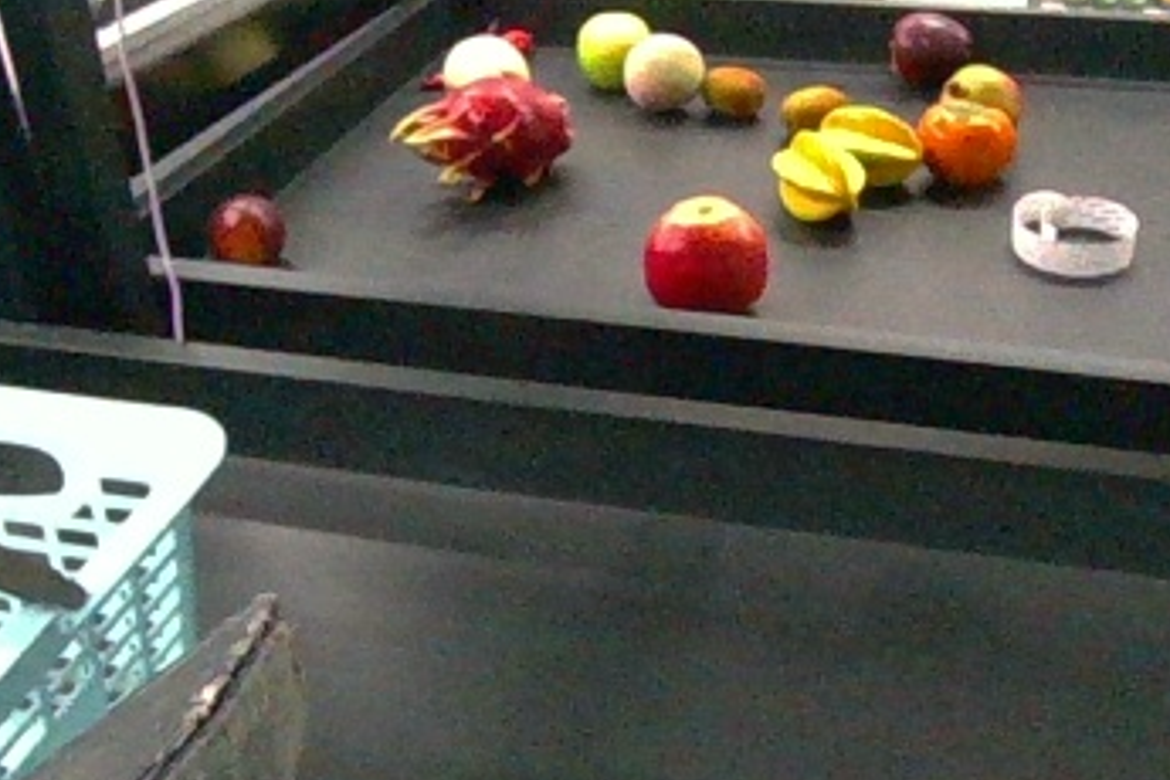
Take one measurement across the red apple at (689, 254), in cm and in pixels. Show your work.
True span: about 9.1 cm
Endpoints: (646, 254), (768, 254)
Apparent span = 768 - 646 = 122 px
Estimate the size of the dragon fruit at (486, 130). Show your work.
True span: about 11.9 cm
Endpoints: (443, 182), (529, 81)
Apparent span = sqrt((529 - 443)^2 + (182 - 81)^2) = 133 px
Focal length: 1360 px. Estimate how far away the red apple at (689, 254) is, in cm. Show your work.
Depth = focal length * true span / apparent span = 1360 * 9.1 / 122 = 101.4 cm
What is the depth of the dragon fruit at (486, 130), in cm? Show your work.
Depth = focal length * true span / apparent span = 1360 * 11.9 / 133 = 121.7 cm
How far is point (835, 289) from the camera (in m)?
1.052
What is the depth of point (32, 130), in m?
0.881
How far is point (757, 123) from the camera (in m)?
1.358
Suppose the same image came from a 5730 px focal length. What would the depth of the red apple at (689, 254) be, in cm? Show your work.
Depth = focal length * true span / apparent span = 5730 * 9.1 / 122 = 427.4 cm
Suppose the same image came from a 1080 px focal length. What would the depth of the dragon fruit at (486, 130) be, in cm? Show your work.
Depth = focal length * true span / apparent span = 1080 * 11.9 / 133 = 96.6 cm
